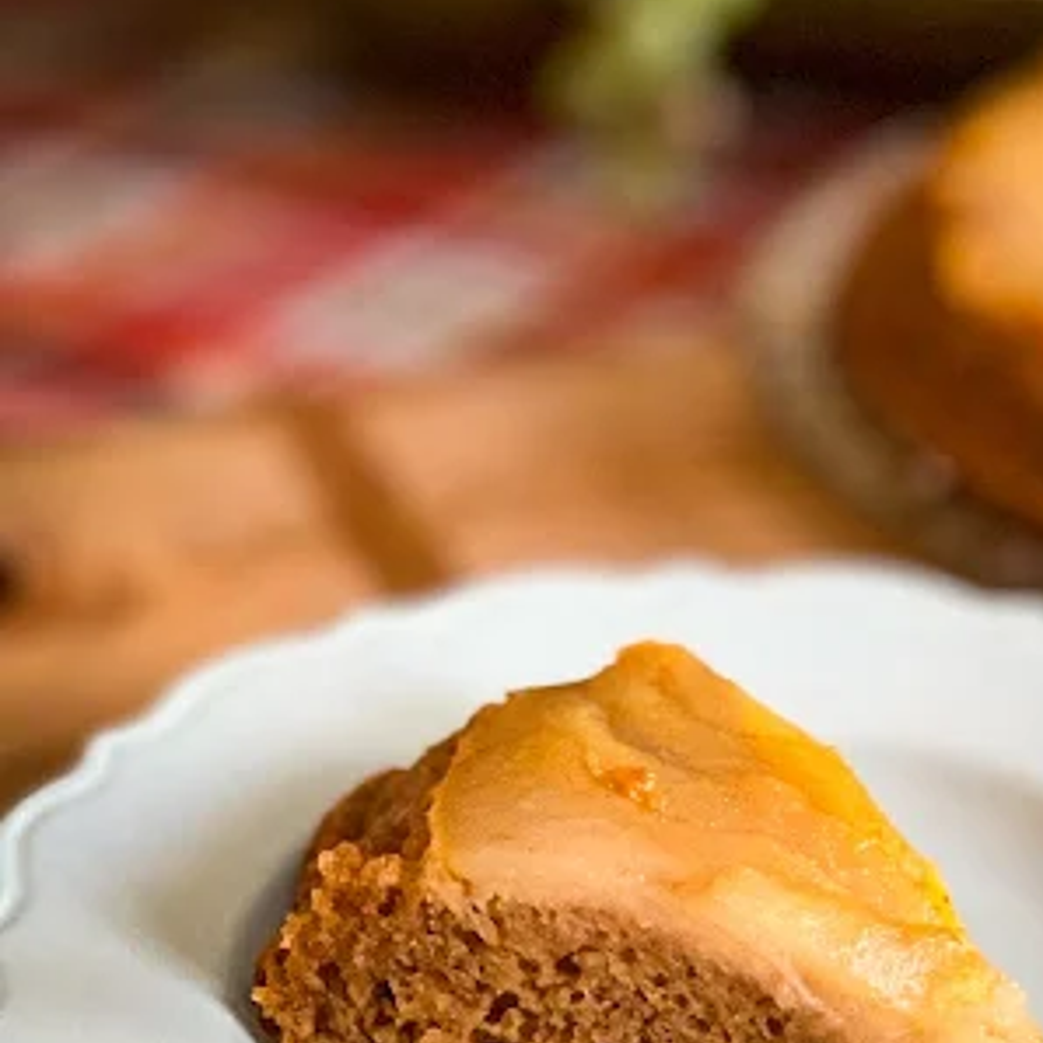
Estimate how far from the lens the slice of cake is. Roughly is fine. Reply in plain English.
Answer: The depth of the slice of cake is 513 mm.
